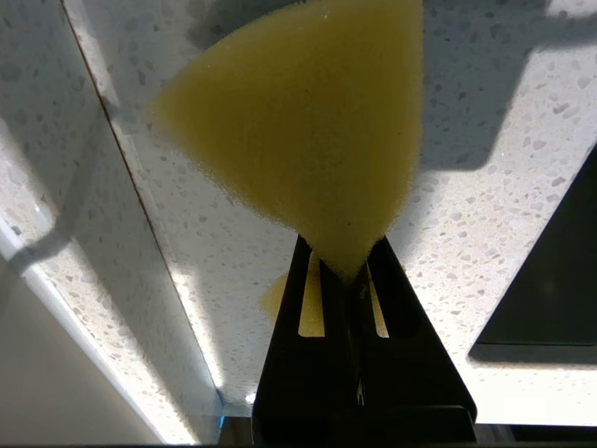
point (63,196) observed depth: 0.107 meters
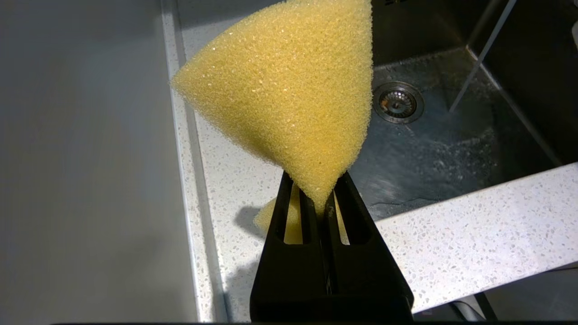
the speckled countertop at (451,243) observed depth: 0.320 meters
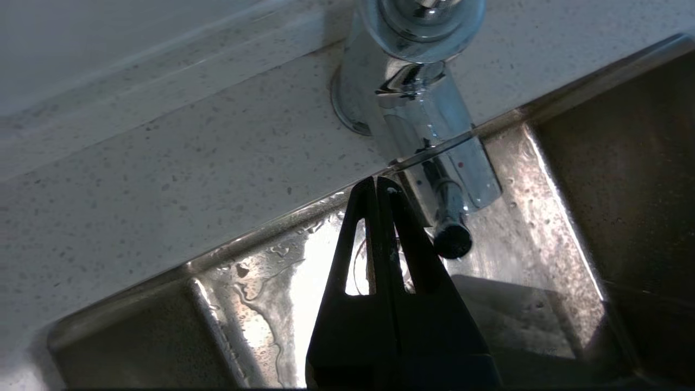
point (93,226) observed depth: 0.251 meters
